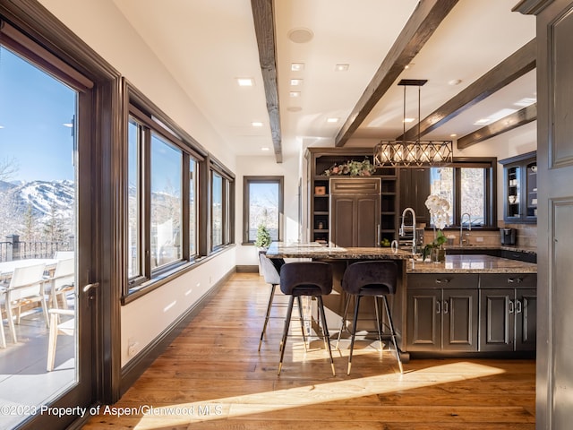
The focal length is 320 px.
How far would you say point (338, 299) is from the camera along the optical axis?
11.5 ft

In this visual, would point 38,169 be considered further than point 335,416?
No

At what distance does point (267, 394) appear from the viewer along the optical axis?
8.01 feet

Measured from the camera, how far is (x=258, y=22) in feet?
7.47

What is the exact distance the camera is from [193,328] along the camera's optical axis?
3.87 m

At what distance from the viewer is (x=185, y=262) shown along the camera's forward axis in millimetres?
4172

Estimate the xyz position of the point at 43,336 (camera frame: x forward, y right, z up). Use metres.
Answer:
(1.87, -1.41, -0.71)

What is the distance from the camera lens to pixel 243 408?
227cm

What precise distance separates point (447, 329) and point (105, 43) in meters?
3.61

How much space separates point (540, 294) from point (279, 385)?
6.25 ft

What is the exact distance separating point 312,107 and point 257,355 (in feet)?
10.6

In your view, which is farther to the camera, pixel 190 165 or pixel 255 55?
pixel 190 165

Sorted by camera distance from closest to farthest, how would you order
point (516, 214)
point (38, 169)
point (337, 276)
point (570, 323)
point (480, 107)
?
1. point (570, 323)
2. point (38, 169)
3. point (337, 276)
4. point (480, 107)
5. point (516, 214)

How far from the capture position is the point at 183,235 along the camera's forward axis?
427 centimetres

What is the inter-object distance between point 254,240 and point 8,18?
676cm

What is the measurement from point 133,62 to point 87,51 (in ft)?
2.17

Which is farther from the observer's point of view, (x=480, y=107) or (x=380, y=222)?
(x=380, y=222)

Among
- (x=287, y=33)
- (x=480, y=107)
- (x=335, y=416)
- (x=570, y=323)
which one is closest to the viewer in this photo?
(x=570, y=323)

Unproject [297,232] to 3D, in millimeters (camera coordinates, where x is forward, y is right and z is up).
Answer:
(7910, 276, -430)

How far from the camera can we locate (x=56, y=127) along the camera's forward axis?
77.8 inches

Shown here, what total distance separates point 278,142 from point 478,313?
415 centimetres

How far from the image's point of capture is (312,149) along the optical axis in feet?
18.9

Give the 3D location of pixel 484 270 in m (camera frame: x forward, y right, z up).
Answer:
(2.96, 1.83, -0.51)
